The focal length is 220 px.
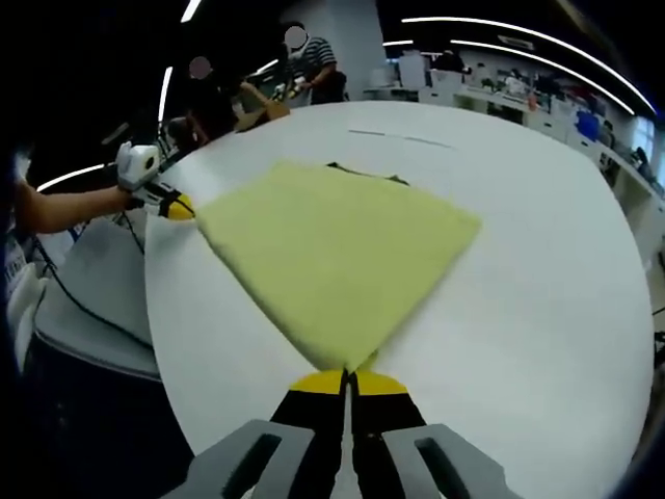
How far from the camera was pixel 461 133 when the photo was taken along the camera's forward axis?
0.40m

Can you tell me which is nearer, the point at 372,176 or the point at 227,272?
the point at 227,272

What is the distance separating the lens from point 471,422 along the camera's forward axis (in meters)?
0.09

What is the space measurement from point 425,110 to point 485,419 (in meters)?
0.88

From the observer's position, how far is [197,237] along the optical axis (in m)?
0.28

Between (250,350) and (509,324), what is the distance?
0.19 m

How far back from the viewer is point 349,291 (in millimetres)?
163

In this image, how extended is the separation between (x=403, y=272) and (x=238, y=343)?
14.3 cm

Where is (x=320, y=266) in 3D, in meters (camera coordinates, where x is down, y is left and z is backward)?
(0.000, 0.019, -0.186)

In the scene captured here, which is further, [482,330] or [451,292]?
[451,292]

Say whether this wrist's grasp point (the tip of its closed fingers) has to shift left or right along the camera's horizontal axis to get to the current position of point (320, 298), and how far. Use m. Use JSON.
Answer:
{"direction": "left", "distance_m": 0.029}

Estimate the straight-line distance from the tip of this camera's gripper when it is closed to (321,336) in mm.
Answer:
32

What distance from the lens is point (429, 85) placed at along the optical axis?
61.40 inches

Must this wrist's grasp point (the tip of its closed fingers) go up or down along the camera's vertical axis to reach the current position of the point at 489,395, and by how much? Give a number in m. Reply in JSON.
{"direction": "down", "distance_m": 0.024}

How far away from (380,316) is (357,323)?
0.02m

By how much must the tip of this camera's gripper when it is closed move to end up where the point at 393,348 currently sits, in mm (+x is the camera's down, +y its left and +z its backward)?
(-2, -21, -6)

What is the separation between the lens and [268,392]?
0.13 meters

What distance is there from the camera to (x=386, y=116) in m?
0.57

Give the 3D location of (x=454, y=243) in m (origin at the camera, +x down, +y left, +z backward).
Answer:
(-0.020, -0.096, -0.174)

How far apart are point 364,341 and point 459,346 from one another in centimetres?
6.4

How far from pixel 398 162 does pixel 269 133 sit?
26.07 inches

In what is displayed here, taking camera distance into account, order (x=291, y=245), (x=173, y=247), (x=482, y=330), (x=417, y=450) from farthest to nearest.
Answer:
1. (x=173, y=247)
2. (x=291, y=245)
3. (x=482, y=330)
4. (x=417, y=450)

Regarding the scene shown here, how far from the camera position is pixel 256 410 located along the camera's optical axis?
121 mm

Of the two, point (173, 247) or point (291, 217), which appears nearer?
point (291, 217)

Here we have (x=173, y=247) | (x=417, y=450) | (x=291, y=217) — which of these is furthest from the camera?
(x=173, y=247)

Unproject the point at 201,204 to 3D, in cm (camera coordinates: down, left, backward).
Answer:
(-13.0, 29.6, -37.7)

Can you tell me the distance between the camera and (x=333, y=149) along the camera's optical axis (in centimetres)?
40.1
